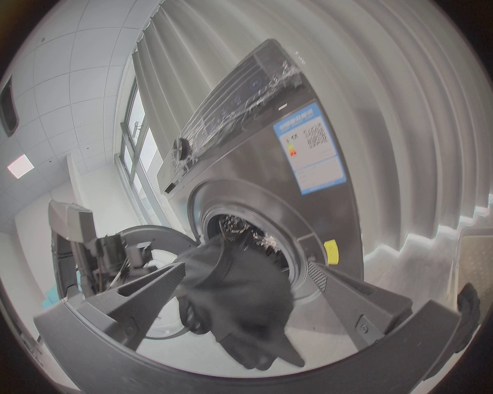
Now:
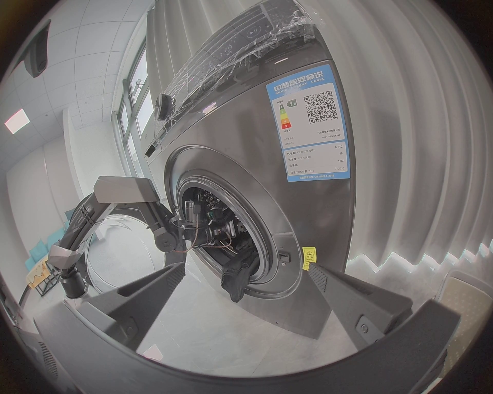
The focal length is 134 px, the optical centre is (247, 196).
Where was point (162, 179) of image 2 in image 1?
[185, 213]
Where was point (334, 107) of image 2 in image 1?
[324, 134]
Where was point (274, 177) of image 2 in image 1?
[291, 192]
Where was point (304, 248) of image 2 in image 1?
[326, 243]
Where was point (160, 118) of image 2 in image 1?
[181, 158]
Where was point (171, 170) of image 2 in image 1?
[193, 203]
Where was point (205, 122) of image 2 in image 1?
[225, 158]
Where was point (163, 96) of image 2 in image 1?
[181, 140]
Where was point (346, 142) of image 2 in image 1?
[338, 156]
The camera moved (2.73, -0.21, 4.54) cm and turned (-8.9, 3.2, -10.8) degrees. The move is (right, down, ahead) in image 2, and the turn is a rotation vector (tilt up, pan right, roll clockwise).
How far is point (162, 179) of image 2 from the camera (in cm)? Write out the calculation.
In image 1: (185, 213)
Lens distortion: too large to triangulate
Estimated depth ≈ 38.6 cm
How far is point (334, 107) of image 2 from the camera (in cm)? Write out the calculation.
In image 1: (324, 134)
Lens distortion: too large to triangulate
Estimated depth ≈ 9.1 cm
